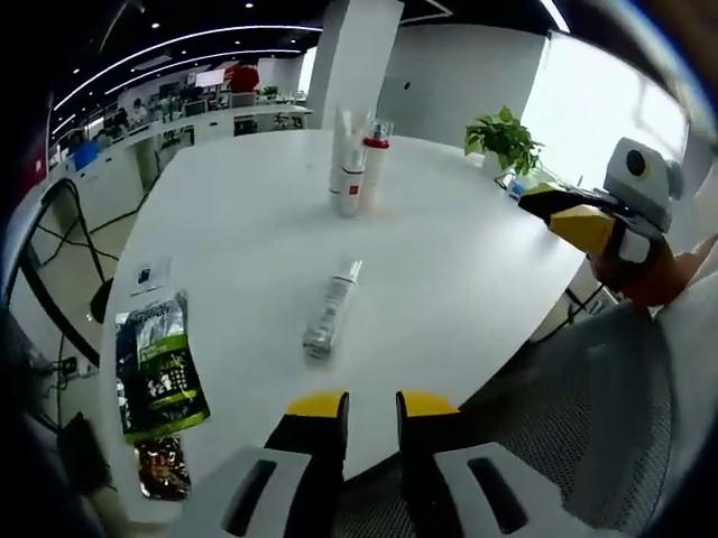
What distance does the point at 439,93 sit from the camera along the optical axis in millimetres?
2157

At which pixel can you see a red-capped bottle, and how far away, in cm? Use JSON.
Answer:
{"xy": [374, 157], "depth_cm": 35.5}

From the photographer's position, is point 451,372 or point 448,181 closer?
point 451,372

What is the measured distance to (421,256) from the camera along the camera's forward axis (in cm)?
34.5

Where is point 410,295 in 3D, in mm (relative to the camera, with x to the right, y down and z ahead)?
(48, 14, 284)

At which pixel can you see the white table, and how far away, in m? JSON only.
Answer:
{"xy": [471, 269], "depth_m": 0.349}

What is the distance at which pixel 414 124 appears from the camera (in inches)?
104.33

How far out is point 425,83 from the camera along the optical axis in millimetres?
2210

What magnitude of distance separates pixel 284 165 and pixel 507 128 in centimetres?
97.1

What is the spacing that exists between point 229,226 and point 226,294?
14.1cm

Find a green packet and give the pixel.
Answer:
[159,364]

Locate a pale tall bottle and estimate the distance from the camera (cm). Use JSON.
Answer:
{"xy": [349, 157], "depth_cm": 32.5}

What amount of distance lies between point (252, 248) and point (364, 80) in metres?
2.845

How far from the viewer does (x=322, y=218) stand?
36.9 cm

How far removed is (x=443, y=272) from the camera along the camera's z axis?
327mm

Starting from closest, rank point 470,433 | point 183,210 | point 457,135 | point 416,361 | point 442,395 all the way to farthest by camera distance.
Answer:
point 470,433, point 442,395, point 416,361, point 183,210, point 457,135

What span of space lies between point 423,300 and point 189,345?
265mm

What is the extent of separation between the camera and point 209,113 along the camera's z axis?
5.935ft

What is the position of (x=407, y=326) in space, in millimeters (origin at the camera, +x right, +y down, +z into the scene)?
(41, 46, 249)

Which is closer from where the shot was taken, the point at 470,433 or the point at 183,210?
the point at 470,433

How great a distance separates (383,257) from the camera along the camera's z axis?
1.069 feet
